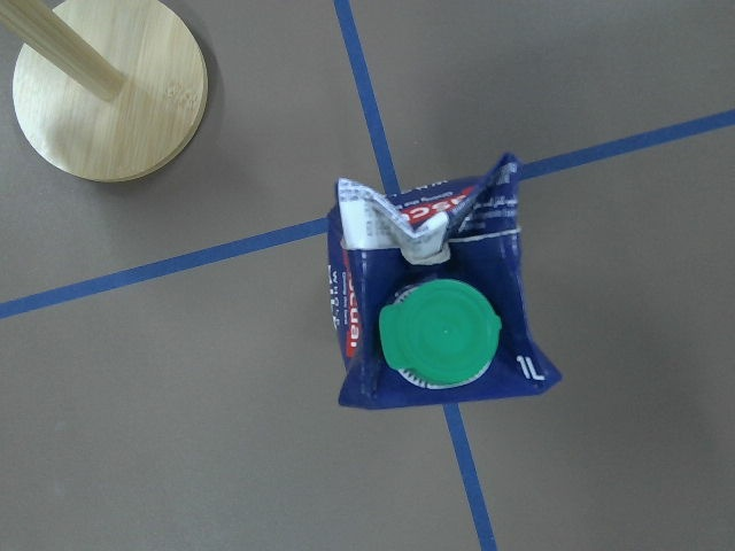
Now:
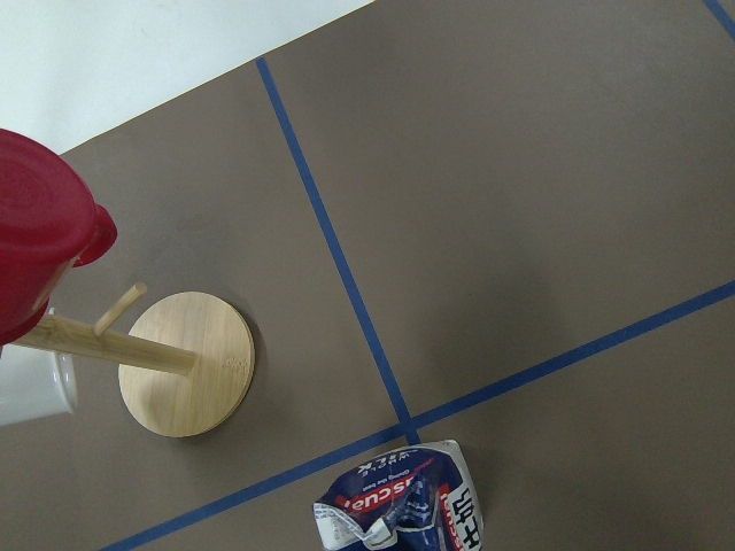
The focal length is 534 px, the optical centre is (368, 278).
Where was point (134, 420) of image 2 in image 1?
[33, 150]
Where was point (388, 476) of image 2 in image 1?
[420, 199]
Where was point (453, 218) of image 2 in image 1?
out of view
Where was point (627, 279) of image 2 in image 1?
[686, 69]
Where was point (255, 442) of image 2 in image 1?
[198, 201]
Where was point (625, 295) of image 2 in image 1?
[679, 88]
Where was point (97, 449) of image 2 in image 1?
out of view
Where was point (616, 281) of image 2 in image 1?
[673, 70]
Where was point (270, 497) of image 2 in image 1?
[212, 269]
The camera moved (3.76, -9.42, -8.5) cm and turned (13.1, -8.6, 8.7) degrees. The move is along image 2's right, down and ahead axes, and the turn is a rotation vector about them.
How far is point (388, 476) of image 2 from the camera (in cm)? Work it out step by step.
In image 1: (420, 199)
Lens distortion: small
Without the rotation = (420, 199) rotated by (-13.1, 8.6, -8.7) degrees = (498, 308)
Parallax in y = 308 − 476 = -168 px
Pixels from centre = 308 − 278 = 30 px
Depth = (focal length × move down − pixels from centre × move ahead) / parallax = (534 × (-9.42) − 30 × (-8.5)) / (-168) = (-5030.28 − (-255)) / (-168) = -4775.28 / (-168) = 28.4 cm
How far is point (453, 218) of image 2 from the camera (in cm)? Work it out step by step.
In image 1: out of view, so can't triangulate
Depth ≈ 47.1 cm
